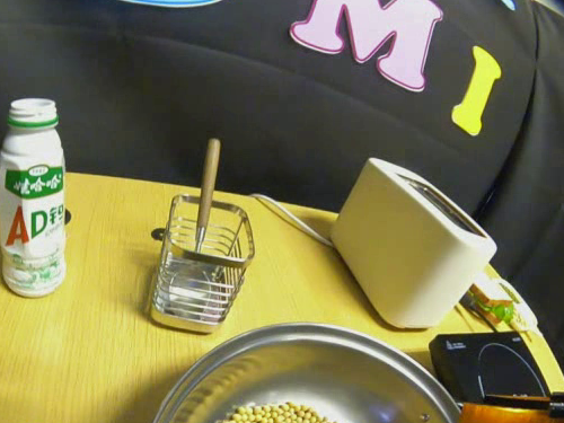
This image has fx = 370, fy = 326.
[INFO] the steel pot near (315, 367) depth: 28.1 cm
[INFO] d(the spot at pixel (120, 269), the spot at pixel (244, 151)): 41.3 cm
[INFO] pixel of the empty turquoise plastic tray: not in view
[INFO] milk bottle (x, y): (32, 200)
